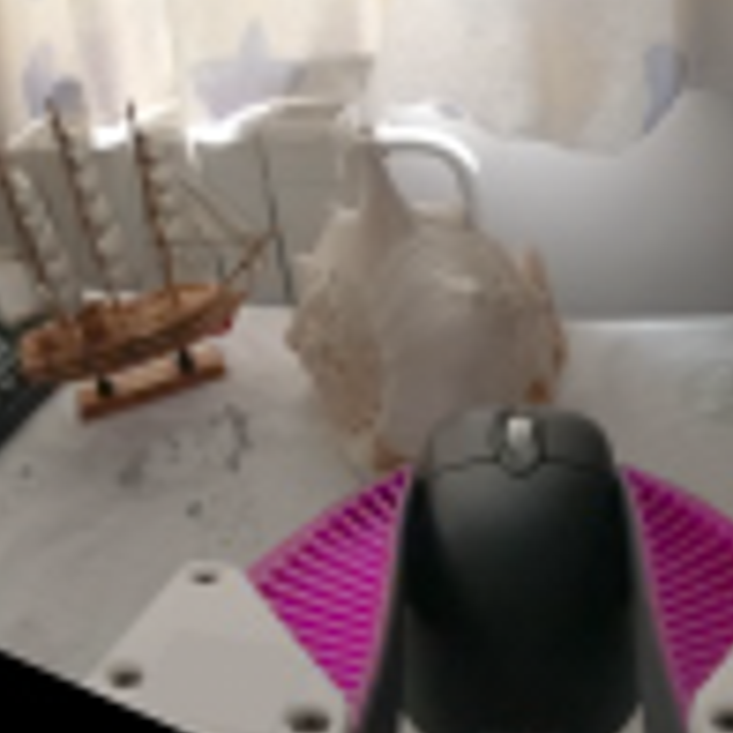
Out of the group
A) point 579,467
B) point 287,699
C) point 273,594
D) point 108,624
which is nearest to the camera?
point 287,699

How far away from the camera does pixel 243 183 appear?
2.244 ft

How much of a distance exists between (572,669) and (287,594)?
0.06 metres

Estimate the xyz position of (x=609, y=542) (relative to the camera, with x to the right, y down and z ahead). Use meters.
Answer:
(0.047, 0.038, 0.124)

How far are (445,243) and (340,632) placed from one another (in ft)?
1.03

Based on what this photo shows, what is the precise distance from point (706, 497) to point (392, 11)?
0.49 metres

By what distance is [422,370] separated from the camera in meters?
0.38

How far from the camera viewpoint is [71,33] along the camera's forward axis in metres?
0.62

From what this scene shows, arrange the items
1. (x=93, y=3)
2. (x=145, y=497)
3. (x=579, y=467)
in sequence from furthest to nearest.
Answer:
(x=93, y=3) > (x=145, y=497) > (x=579, y=467)

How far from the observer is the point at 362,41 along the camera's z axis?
0.64 metres

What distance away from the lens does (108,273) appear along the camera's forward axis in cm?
43.0

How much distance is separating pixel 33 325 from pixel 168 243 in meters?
0.12

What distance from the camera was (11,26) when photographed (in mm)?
647

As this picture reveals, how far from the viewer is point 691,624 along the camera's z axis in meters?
0.09

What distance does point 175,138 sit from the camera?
2.201 feet

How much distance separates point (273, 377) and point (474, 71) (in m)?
0.33

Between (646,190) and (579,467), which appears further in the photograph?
(646,190)

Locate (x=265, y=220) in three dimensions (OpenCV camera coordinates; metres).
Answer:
(-0.114, -0.154, 0.704)

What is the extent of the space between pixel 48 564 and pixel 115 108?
1.670 ft

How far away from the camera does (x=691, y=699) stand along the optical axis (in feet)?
0.24

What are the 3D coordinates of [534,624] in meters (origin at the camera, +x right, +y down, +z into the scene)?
(0.029, 0.051, 0.117)

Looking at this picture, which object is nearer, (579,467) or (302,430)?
(579,467)

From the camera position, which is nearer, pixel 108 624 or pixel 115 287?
pixel 108 624
